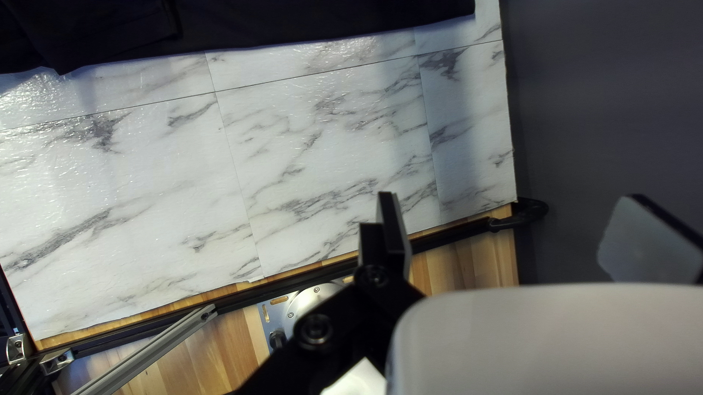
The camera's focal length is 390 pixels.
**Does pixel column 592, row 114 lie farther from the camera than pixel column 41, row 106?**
yes

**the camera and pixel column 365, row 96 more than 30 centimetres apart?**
yes

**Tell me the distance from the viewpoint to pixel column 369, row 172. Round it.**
60 centimetres

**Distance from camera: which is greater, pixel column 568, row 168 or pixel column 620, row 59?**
pixel column 568, row 168

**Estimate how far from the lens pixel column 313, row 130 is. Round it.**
56 centimetres

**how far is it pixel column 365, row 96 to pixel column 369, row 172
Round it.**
11 centimetres

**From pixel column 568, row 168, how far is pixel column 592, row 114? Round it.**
9 centimetres

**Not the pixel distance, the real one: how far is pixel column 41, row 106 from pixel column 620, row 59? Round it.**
73 centimetres

